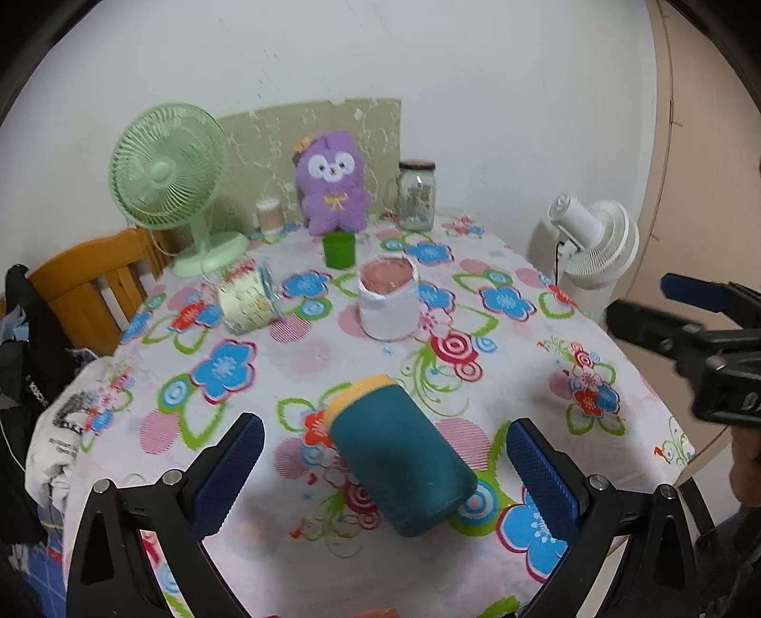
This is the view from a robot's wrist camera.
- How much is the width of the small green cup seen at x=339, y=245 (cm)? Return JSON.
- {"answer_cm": 4.7}
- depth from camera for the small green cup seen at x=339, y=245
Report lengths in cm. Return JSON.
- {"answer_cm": 42.1}
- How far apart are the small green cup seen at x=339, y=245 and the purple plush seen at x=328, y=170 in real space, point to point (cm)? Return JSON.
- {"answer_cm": 20.2}
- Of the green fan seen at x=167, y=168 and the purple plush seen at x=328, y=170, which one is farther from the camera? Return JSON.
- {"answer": "purple plush"}
